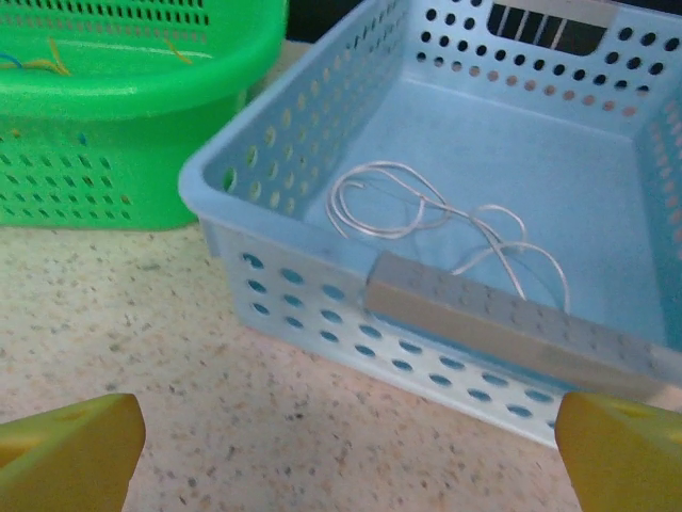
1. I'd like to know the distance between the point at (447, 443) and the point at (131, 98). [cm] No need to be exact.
roughly 16 centimetres
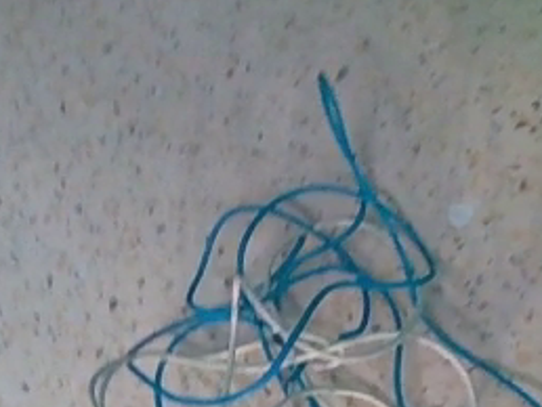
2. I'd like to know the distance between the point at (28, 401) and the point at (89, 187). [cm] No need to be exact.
roughly 7 centimetres
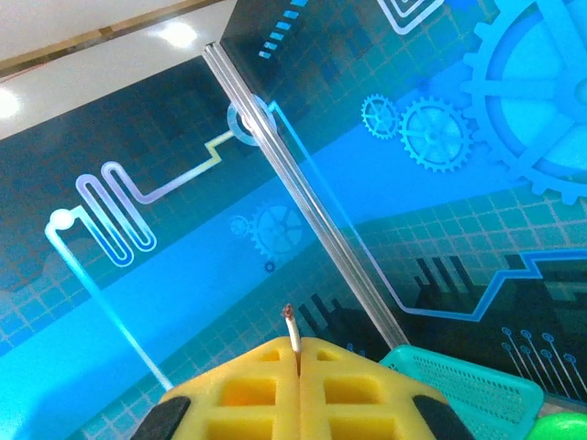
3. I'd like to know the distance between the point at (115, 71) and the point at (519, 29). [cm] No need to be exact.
roughly 288 centimetres
